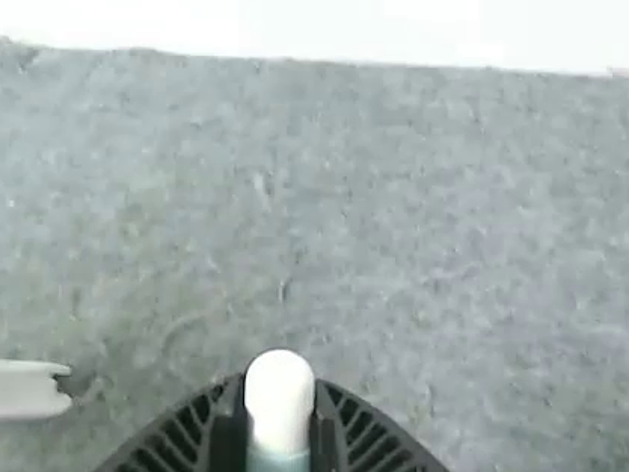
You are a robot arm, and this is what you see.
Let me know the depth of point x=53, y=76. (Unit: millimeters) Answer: 523
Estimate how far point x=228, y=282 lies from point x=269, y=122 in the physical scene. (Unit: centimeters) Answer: 12.7
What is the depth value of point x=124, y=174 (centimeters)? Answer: 43.4
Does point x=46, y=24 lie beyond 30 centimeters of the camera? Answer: yes
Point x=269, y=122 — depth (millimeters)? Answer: 444
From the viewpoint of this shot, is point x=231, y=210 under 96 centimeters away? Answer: yes
